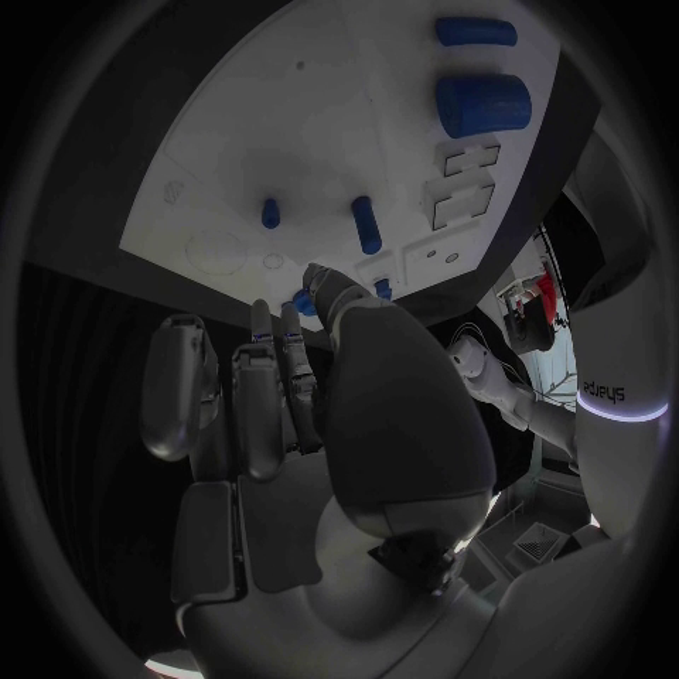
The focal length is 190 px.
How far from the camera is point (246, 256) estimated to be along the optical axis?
18.1 cm

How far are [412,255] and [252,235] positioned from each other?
0.671 feet

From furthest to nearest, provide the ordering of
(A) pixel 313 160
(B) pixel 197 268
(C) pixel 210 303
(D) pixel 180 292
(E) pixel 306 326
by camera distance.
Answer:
(E) pixel 306 326
(C) pixel 210 303
(D) pixel 180 292
(B) pixel 197 268
(A) pixel 313 160

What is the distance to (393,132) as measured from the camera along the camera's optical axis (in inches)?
3.95

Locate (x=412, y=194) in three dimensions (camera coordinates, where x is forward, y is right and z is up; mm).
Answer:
(155, 75, 113)

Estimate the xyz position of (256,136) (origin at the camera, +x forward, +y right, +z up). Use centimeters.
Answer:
(7.7, -4.4, 9.1)

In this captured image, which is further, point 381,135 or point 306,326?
point 306,326

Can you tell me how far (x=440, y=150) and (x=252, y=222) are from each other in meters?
0.16

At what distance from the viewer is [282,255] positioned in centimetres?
19.6

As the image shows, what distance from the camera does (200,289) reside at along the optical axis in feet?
0.68

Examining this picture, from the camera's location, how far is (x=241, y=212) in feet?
0.39

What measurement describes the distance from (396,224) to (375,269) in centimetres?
7.5

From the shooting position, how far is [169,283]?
0.576ft

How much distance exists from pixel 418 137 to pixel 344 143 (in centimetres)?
6.2

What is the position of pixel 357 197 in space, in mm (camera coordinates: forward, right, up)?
(136, 18, 91)

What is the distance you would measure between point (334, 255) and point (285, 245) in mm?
60

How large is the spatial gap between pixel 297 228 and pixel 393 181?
0.301 ft

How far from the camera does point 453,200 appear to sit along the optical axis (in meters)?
0.14

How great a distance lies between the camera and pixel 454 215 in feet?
0.52

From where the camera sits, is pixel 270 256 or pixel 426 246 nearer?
pixel 270 256

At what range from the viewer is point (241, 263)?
187 mm

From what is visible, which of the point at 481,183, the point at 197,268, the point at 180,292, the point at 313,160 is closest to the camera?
the point at 313,160

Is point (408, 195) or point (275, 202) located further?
point (408, 195)
